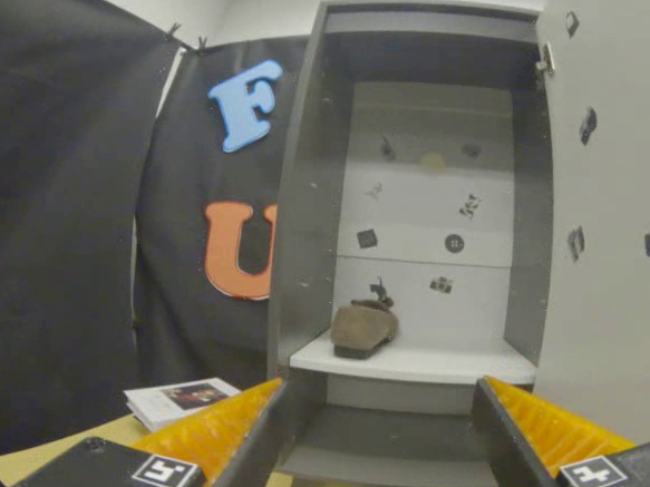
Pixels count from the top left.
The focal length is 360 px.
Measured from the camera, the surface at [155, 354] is 1.069 m away.
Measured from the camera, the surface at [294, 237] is 0.503 m away.
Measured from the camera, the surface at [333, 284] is 0.693 m away.
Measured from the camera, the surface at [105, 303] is 0.984 m away.
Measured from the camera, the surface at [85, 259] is 0.926 m away.
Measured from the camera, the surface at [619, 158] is 0.235 m away.
